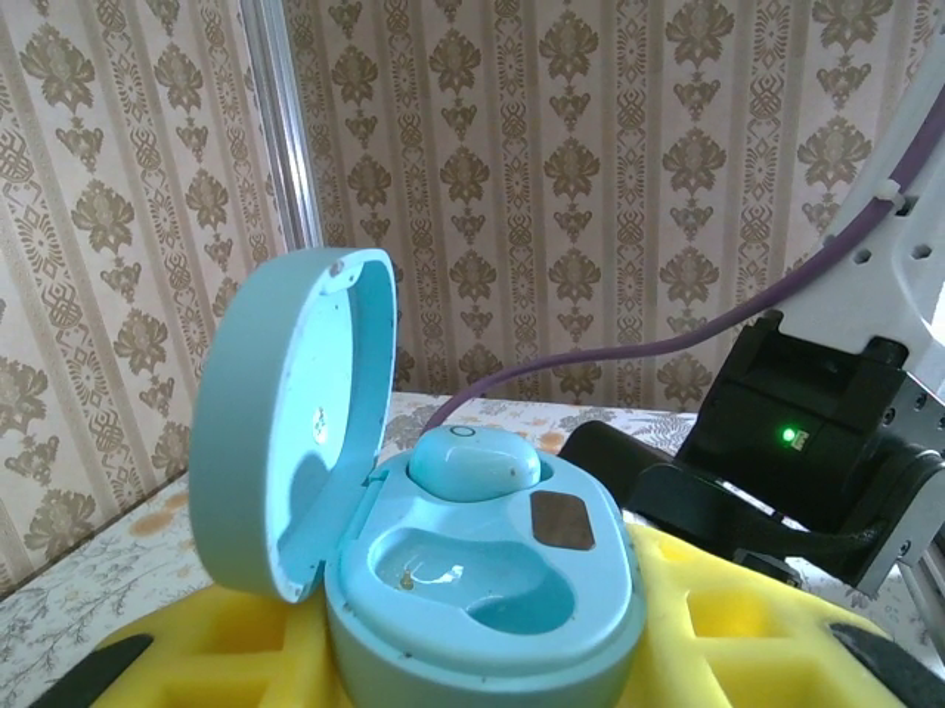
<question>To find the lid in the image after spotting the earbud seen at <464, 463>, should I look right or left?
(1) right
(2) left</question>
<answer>2</answer>
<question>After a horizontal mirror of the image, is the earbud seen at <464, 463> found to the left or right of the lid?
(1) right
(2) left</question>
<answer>2</answer>
